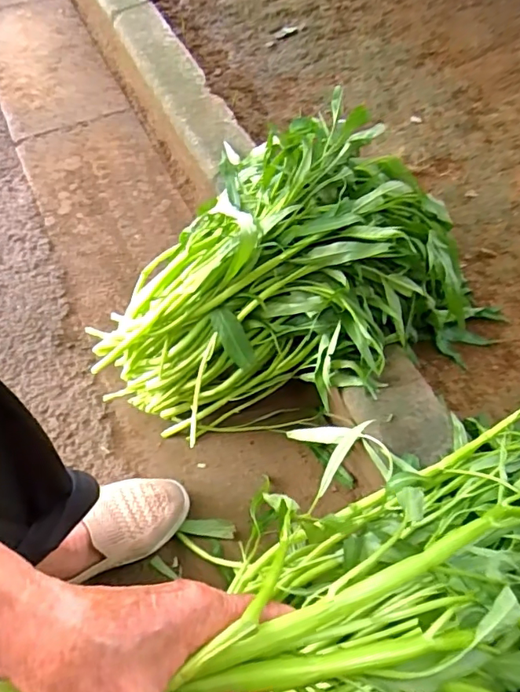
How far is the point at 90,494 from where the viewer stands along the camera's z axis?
496 mm

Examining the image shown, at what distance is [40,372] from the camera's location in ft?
2.499

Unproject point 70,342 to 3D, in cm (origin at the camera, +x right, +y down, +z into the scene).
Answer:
(-28.7, -0.5, 79.3)

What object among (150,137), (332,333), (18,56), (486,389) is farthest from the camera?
(18,56)

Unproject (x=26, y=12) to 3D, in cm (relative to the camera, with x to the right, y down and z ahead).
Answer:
(-56.1, -80.3, 125.6)

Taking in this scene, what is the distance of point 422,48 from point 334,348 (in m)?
0.806

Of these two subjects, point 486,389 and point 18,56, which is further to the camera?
point 18,56

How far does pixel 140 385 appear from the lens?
2.124ft

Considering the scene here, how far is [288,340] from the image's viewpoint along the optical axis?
62.9 cm

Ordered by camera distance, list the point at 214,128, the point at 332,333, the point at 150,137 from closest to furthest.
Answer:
the point at 332,333 → the point at 214,128 → the point at 150,137

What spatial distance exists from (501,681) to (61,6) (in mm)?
1530

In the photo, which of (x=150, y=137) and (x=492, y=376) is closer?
(x=492, y=376)

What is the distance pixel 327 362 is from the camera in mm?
604

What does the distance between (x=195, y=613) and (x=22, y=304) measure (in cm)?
70.9

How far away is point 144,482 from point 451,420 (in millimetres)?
364

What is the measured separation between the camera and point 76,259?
2.875 ft

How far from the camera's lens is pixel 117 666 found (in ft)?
0.663

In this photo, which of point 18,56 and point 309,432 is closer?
point 309,432

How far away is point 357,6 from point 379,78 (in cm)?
23.9

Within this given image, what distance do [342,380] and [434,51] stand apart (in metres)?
0.832

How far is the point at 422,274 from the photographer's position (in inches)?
24.30

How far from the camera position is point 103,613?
8.33 inches

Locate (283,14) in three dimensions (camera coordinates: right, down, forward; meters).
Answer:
(0.048, -0.693, 1.091)
